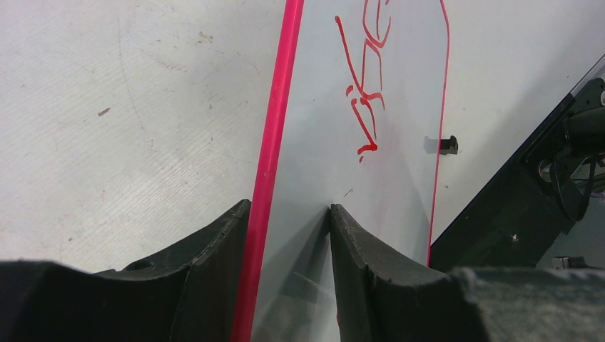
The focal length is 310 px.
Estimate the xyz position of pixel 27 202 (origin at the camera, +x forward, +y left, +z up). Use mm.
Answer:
(271, 243, -25)

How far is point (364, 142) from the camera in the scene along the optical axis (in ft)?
0.618

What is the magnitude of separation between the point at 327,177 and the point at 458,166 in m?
0.299

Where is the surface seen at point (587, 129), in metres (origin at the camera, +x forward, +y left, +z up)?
(0.401, -0.377, 0.060)

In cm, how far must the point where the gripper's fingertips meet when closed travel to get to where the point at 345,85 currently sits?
7.3

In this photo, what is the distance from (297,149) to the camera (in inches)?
5.20

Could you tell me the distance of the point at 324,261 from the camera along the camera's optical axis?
0.494 ft

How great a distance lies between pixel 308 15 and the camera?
0.137 m

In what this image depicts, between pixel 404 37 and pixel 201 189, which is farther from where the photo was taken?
pixel 201 189

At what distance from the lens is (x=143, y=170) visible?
11.63 inches

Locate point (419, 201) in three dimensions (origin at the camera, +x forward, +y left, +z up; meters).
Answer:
(0.302, -0.117, -0.026)

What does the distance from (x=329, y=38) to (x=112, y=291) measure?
141 millimetres

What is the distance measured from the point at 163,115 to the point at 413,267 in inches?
11.50

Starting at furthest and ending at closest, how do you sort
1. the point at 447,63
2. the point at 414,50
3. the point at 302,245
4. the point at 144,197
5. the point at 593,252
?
the point at 593,252
the point at 447,63
the point at 144,197
the point at 414,50
the point at 302,245

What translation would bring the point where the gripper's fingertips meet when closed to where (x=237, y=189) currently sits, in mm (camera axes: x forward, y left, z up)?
(167, 59, 2)

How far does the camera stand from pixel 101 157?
0.287 meters

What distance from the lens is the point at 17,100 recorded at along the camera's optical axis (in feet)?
0.904

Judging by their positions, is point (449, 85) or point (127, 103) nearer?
point (127, 103)

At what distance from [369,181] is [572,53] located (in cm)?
47.2

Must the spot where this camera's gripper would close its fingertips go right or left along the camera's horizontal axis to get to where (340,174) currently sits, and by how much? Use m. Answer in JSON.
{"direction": "right", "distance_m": 0.026}

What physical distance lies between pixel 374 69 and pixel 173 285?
177 millimetres

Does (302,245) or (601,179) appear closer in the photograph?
(302,245)

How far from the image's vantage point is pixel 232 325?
0.366 ft

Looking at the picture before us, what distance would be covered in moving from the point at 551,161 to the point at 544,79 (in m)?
0.117

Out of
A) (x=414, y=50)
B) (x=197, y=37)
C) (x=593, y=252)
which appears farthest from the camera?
(x=593, y=252)

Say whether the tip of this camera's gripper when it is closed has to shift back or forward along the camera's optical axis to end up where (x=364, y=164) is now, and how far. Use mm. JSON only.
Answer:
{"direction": "forward", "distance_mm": 40}

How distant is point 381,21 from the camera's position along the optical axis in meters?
0.202
